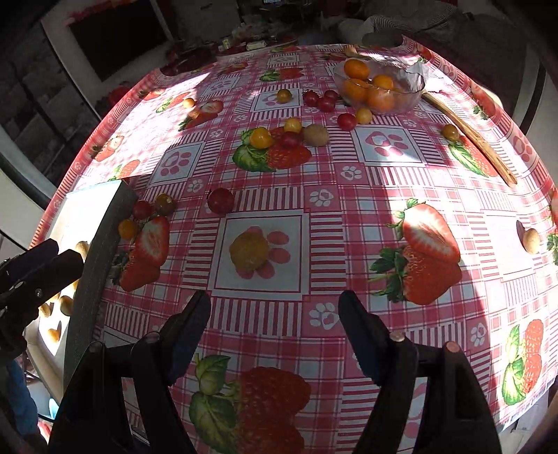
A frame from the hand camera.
<question>Sorting the yellow fruit at pixel <248, 249> and the yellow tomato at pixel <260, 137> by pixel row counted from the top, largest first, which ends up first in the list: the yellow tomato at pixel <260, 137> or the yellow fruit at pixel <248, 249>?
A) the yellow tomato
B) the yellow fruit</question>
<answer>B)</answer>
<question>If you crop this photo from the top edge downward, is the yellow fruit at pixel <248, 249> the last of the two to be cut away, compared with the yellow tomato at pixel <260, 137>?
A) yes
B) no</question>
<answer>A)</answer>
